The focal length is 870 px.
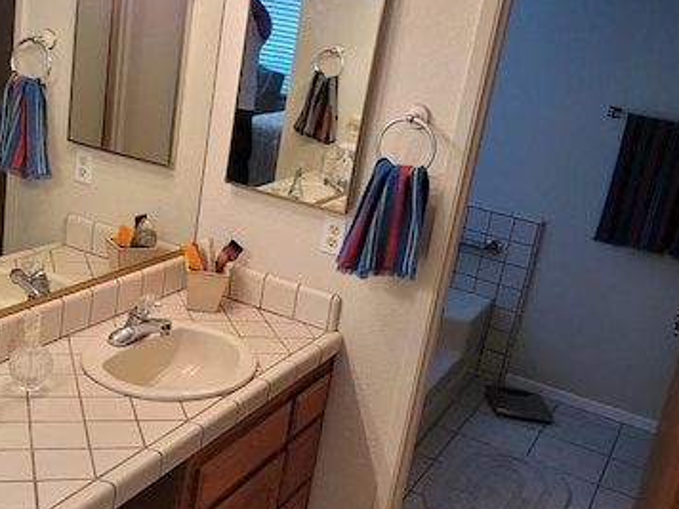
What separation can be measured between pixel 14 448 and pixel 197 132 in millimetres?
1267

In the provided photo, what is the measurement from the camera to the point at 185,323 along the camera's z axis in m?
2.49

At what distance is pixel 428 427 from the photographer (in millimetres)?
3906

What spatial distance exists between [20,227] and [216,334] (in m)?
0.63

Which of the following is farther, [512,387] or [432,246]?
[512,387]

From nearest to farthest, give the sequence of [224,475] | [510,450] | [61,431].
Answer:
[61,431]
[224,475]
[510,450]

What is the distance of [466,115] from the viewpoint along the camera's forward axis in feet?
7.75

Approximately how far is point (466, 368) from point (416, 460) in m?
0.79

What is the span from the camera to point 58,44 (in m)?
2.15

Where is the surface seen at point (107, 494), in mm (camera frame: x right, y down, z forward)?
(-438, 455, 1608)

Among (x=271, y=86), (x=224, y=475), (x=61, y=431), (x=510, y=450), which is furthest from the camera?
(x=510, y=450)

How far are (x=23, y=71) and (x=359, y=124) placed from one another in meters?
0.93

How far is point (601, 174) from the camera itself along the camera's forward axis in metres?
4.26

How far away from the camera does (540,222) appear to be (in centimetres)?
440

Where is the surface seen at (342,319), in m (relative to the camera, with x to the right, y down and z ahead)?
(0.01, 0.19, 2.62)

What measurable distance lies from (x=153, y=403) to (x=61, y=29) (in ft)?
3.19

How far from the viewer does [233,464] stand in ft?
7.07

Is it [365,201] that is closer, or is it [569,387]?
[365,201]

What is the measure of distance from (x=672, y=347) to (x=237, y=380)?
2.76 meters

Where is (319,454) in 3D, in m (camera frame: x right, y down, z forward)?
(-0.07, 0.63, 2.75)

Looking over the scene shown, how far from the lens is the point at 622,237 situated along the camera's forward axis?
4198 millimetres

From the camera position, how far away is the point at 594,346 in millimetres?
4397

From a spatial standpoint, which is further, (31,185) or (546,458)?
(546,458)
